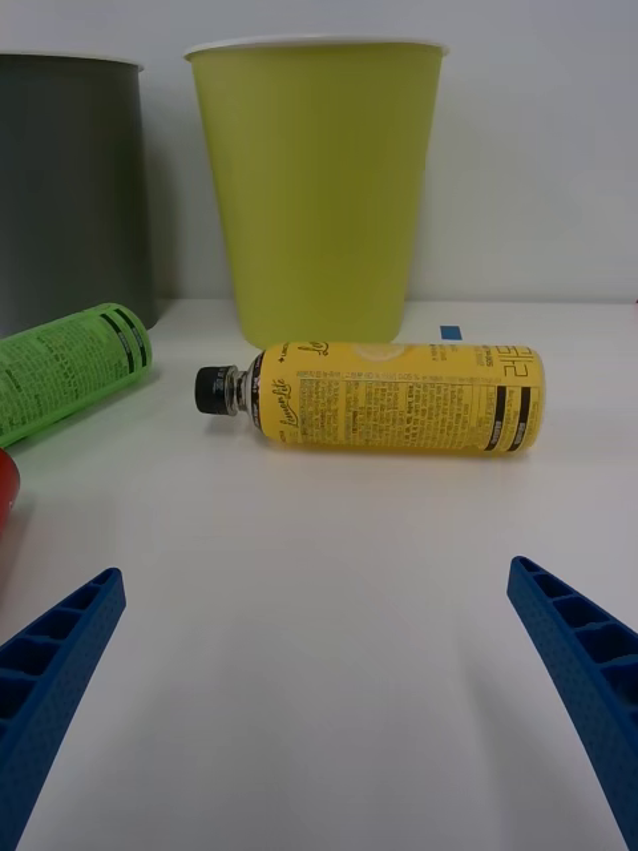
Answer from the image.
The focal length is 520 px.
> How wide is the yellow-label bottle near 384,395 from the gripper's point of view?
~69mm
> The yellow-label bottle near 384,395, length end to end?
~205mm
> Compute the depth of the yellow-label bottle near 384,395 in camera coordinates.
~296mm
> Of the gray bin near 73,186 and the green-label bottle near 65,370, which one is farther from the camera?
the gray bin
